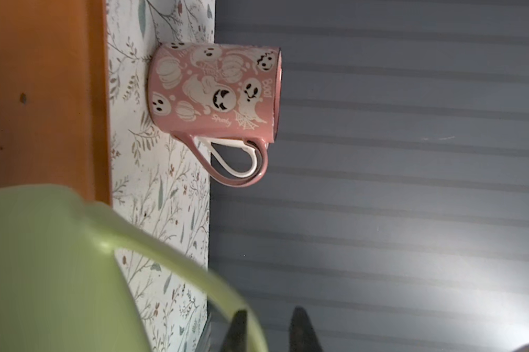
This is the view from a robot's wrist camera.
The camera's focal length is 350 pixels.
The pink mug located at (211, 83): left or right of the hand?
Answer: From what I can see, left.
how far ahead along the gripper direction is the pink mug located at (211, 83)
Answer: About 228 millimetres.
